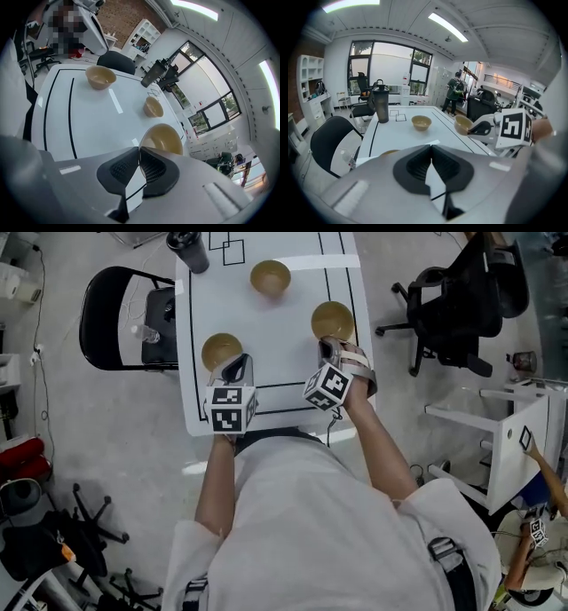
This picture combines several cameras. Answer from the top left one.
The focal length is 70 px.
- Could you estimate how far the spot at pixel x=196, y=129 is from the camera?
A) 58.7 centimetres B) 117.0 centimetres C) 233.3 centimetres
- C
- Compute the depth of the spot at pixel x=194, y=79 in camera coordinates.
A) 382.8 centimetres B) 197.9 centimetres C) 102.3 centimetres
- B
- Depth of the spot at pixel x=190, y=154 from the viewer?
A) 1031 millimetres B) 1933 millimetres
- B
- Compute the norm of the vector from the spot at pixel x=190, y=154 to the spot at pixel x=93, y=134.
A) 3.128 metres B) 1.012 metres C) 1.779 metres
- A
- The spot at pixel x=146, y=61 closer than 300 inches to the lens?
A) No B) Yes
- B
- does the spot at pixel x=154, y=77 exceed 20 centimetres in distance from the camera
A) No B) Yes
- B
